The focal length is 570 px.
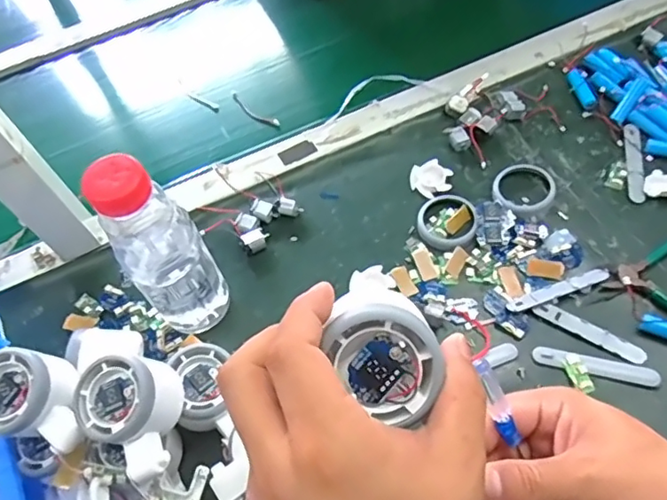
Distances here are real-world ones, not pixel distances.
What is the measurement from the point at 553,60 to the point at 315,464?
57.0cm

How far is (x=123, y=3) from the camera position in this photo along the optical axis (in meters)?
1.12

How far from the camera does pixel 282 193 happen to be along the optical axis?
58.5cm

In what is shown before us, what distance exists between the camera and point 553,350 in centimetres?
47.0

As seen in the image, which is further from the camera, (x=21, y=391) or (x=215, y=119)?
(x=215, y=119)

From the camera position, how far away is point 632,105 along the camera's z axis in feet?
1.92

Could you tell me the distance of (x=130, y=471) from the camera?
0.38 m

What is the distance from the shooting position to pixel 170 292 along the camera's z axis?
454mm

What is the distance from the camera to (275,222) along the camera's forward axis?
0.57 meters

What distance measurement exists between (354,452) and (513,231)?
1.226 feet

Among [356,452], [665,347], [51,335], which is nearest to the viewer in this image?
[356,452]

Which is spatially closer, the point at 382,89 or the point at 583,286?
the point at 583,286

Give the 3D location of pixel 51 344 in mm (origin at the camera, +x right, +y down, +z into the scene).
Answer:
(-262, 88, 526)

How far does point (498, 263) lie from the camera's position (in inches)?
20.36

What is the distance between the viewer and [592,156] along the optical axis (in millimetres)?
575

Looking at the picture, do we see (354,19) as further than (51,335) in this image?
Yes

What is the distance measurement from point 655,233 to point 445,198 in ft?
0.63

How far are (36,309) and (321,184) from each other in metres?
0.30

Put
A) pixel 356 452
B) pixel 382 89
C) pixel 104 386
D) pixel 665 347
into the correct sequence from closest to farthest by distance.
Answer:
pixel 356 452 < pixel 104 386 < pixel 665 347 < pixel 382 89

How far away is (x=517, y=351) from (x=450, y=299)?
0.235ft

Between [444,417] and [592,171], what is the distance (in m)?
0.41

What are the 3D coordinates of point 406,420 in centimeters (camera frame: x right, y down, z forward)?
(3.3, 7.7, 25.4)

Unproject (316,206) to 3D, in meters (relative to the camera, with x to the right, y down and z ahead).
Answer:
(-0.018, -0.045, 0.575)
